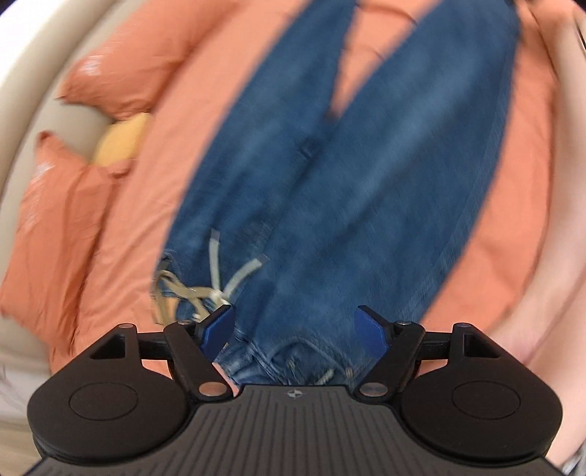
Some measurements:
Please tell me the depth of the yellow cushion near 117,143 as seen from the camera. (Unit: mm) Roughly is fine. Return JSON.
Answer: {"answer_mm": 706}
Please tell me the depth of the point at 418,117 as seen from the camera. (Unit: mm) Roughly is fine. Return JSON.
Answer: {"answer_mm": 294}
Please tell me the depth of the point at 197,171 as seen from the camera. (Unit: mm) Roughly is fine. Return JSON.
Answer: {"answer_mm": 480}
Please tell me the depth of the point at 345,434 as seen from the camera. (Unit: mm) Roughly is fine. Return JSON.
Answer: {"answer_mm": 46}
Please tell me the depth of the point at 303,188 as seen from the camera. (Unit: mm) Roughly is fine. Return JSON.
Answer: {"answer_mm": 339}
